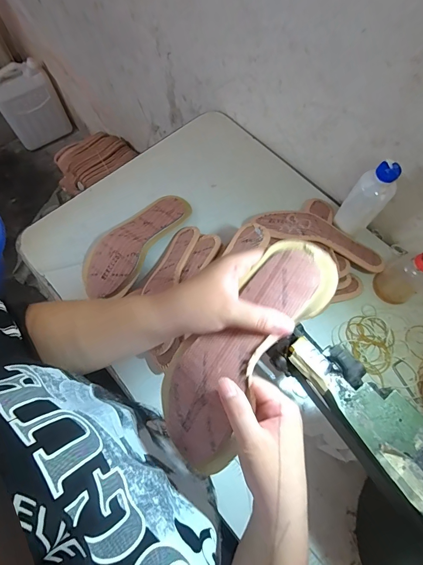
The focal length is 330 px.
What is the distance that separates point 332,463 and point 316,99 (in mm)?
568

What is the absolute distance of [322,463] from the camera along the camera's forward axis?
19.00 inches

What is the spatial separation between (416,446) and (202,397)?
8.57 inches

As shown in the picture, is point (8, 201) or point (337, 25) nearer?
point (337, 25)

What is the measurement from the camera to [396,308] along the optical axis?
0.57 metres

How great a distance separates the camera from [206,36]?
63.6cm

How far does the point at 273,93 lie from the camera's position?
595 mm

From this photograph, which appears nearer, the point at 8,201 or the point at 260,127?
the point at 260,127

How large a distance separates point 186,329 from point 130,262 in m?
0.29

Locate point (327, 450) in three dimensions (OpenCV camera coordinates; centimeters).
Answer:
(17.2, 24.8, 48.5)

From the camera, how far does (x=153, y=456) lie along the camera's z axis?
0.34 metres

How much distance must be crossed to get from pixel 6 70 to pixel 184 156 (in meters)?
1.31

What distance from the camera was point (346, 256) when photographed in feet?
1.86

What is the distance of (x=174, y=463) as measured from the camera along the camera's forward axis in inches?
14.82

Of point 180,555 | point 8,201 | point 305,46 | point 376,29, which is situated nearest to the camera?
point 180,555

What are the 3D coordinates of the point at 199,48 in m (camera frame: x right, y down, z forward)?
(-0.023, -0.474, 0.666)

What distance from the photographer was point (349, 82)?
1.587 feet

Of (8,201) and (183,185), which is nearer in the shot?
(183,185)

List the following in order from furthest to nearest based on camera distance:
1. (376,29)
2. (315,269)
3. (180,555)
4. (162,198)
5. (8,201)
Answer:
1. (8,201)
2. (162,198)
3. (376,29)
4. (315,269)
5. (180,555)

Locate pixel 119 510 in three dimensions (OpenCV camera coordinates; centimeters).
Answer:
(-6.6, 16.3, 23.5)

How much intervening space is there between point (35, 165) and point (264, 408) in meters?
1.93

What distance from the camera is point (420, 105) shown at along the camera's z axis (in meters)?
0.43

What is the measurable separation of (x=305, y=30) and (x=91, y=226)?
48.4 centimetres
